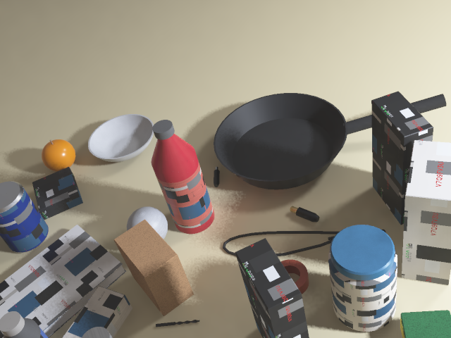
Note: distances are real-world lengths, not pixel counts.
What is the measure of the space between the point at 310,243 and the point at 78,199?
17.16 inches

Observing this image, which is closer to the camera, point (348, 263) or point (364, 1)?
point (348, 263)

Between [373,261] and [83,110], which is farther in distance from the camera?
[83,110]

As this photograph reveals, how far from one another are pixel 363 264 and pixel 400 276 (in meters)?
0.159

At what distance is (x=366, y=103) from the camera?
1065 mm

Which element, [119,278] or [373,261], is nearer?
[373,261]

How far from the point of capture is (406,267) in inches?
29.65

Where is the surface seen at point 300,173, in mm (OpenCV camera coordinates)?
(131, 8, 956)

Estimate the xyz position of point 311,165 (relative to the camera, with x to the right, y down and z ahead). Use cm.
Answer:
(15.1, -0.6, 96.5)

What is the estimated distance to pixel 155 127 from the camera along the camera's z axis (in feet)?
2.617

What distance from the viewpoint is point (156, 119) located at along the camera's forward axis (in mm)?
1160

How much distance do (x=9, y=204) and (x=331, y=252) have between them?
1.725ft

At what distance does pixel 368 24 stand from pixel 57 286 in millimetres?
887

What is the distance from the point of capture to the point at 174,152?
2.643ft

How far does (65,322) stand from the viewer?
83.0 cm

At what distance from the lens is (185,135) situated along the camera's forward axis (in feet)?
3.613

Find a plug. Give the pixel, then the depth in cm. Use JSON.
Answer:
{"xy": [305, 214], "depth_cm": 87.5}

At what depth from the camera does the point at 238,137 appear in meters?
1.054
